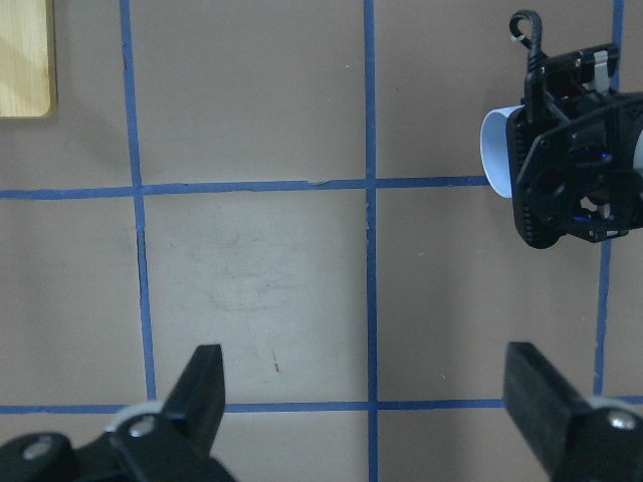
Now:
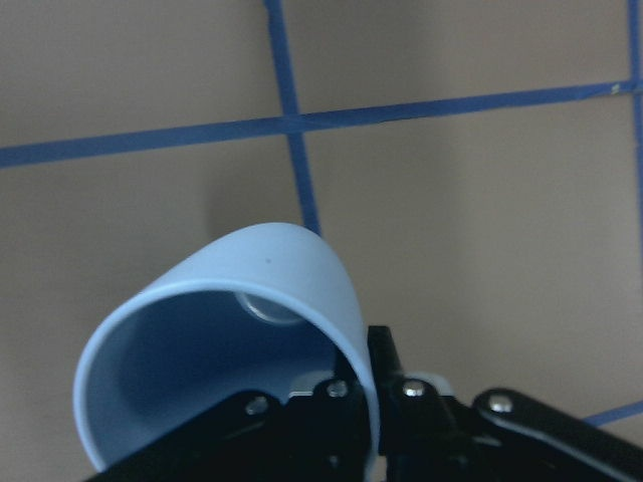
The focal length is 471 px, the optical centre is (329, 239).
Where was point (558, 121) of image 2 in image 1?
out of view
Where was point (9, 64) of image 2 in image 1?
out of view
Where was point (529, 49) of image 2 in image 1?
out of view
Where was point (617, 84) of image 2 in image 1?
out of view
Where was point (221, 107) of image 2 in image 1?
out of view
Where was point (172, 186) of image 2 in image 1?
out of view
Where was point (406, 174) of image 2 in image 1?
out of view
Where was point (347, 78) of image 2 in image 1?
out of view
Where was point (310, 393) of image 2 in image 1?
on the gripper
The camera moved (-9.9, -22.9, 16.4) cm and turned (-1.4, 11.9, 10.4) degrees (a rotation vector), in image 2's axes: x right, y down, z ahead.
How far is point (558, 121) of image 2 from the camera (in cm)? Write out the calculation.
Same point in image 1: out of view, so can't triangulate
Estimated depth ≈ 30.1 cm
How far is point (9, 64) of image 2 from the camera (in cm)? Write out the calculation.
Same point in image 1: out of view, so can't triangulate
Estimated depth ≈ 23.4 cm
